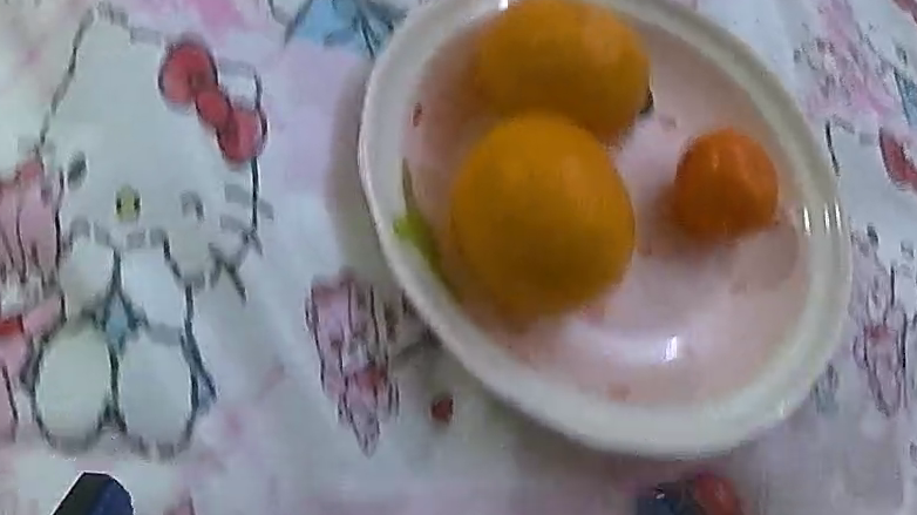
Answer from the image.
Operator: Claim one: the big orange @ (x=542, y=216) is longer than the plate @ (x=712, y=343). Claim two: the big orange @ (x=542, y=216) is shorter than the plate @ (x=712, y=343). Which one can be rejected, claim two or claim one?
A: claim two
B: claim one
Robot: B: claim one
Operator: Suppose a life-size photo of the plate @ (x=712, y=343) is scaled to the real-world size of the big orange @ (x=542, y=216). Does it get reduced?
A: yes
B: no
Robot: A: yes
